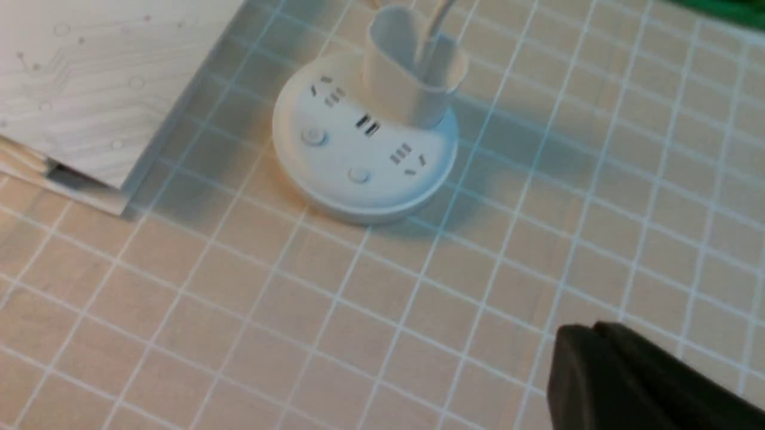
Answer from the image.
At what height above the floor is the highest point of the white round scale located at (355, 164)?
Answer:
35mm
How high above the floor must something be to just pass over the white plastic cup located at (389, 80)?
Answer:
87mm
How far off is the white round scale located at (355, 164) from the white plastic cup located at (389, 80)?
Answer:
61mm
